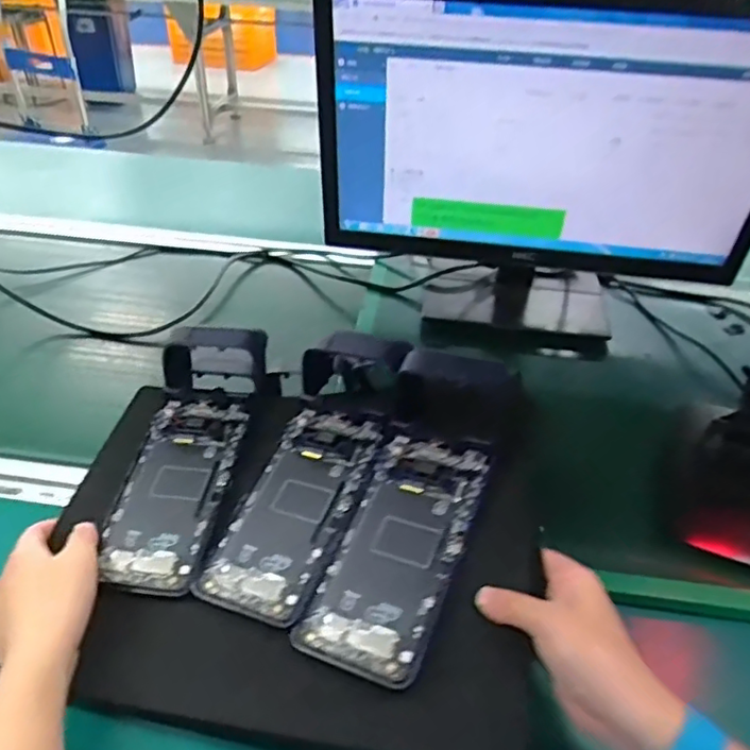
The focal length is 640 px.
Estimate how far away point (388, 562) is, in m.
0.41
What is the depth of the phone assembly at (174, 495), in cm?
47.5
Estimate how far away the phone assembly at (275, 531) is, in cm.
44.7
